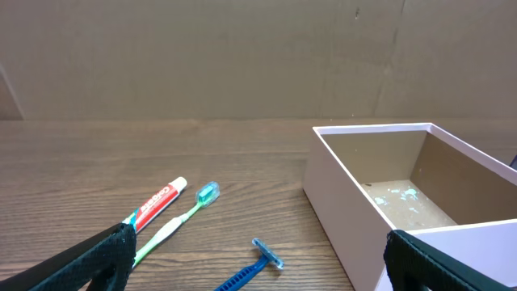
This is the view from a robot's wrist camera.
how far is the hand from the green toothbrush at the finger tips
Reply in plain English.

The distance separating the green toothbrush from the fingertips is 27 cm.

